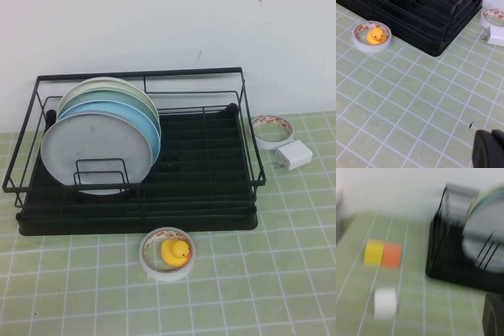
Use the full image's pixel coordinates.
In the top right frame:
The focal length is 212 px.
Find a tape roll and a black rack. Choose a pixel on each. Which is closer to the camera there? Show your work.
Tape roll: pixel (371, 48), depth ≈ 49.5 cm
Black rack: pixel (434, 20), depth ≈ 58.0 cm
Depths: 49.5 < 58.0
Answer: tape roll
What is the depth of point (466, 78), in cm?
48.9
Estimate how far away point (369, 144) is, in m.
0.374
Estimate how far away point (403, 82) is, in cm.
46.1
